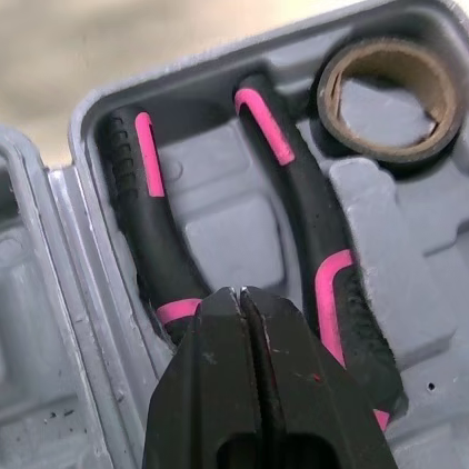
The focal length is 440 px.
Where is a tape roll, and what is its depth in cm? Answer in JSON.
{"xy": [386, 98], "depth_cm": 11.8}
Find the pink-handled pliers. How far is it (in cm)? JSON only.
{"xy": [306, 235], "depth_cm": 11.0}
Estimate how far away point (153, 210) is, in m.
0.110
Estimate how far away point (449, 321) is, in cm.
10.4
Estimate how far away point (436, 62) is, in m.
0.112
